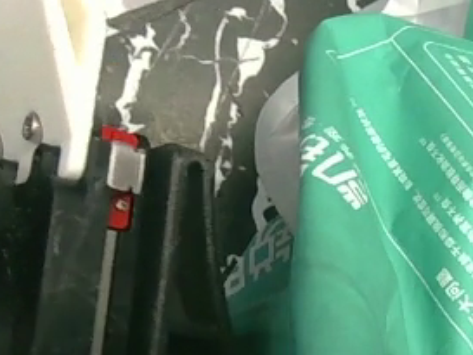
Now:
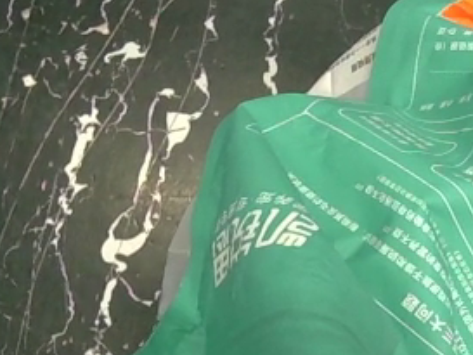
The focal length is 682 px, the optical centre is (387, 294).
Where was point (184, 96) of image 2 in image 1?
[257, 18]
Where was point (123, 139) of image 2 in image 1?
[186, 69]
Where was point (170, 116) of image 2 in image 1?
[241, 43]
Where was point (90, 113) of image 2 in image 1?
[146, 34]
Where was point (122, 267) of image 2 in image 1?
hidden
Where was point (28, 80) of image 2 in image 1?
out of view
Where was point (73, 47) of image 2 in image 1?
out of view
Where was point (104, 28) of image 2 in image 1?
out of view
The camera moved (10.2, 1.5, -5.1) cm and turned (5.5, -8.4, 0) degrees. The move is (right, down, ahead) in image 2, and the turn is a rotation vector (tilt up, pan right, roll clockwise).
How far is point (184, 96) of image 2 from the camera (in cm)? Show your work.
Match in image 1: (257, 18)
Lens distortion: small
Without the rotation = (257, 18) rotated by (-5.5, 8.4, 0) degrees = (361, 95)
Parallax in x = 361 - 184 = 177 px
Pixels from centre = 361 - 387 = -26 px
Depth = (focal length * move right - pixels from centre * move ahead) / parallax = (682 * 10.2 - (-26) * (-5.1)) / 177 = (6956.4 - 132.6) / 177 = 6823.8 / 177 = 38.6 cm
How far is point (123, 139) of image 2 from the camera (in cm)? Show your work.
Match in image 1: (186, 69)
Lens distortion: small
Without the rotation = (186, 69) rotated by (-5.5, 8.4, 0) degrees = (295, 145)
Parallax in x = 295 - 123 = 172 px
Pixels from centre = 295 - 387 = -92 px
Depth = (focal length * move right - pixels from centre * move ahead) / parallax = (682 * 10.2 - (-92) * (-5.1)) / 172 = (6956.4 - 469.2) / 172 = 6487.2 / 172 = 37.7 cm
